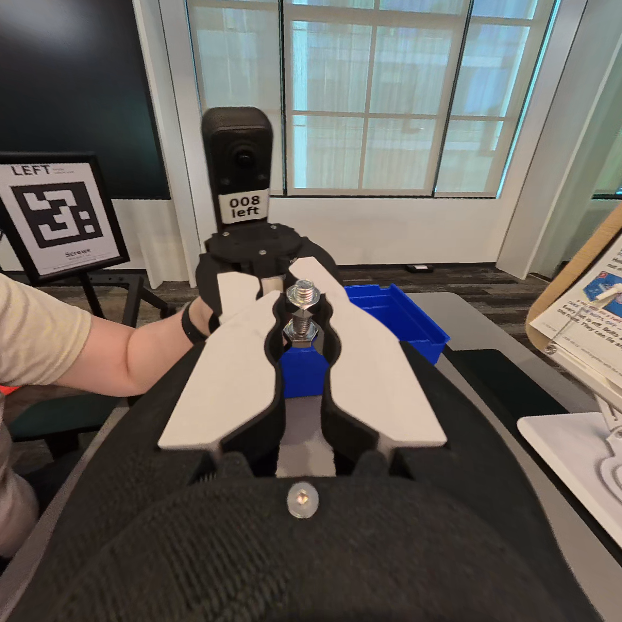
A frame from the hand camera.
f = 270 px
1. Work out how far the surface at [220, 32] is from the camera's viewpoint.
Approx. 215 cm.
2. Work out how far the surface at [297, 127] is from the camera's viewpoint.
Approx. 250 cm.
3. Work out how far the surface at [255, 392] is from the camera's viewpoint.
Approx. 8 cm.
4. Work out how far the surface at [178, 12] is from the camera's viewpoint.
Approx. 201 cm.
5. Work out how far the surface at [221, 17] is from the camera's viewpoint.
Approx. 211 cm.
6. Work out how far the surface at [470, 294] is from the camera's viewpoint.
Approx. 257 cm.
